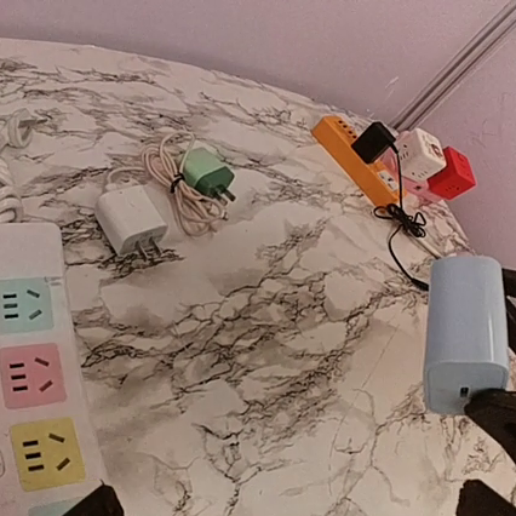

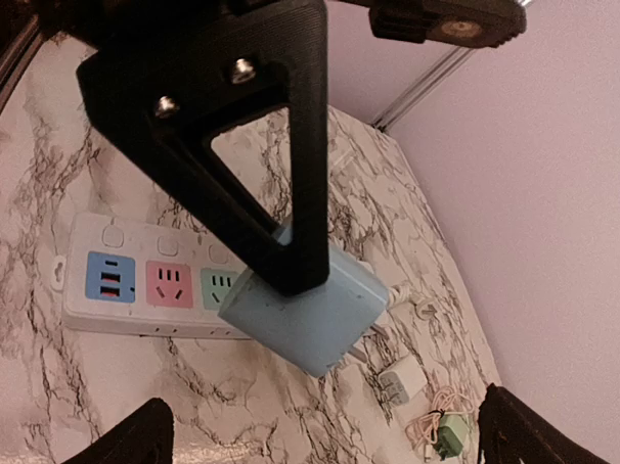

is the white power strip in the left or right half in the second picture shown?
Left

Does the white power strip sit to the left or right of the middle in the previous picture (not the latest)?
Left

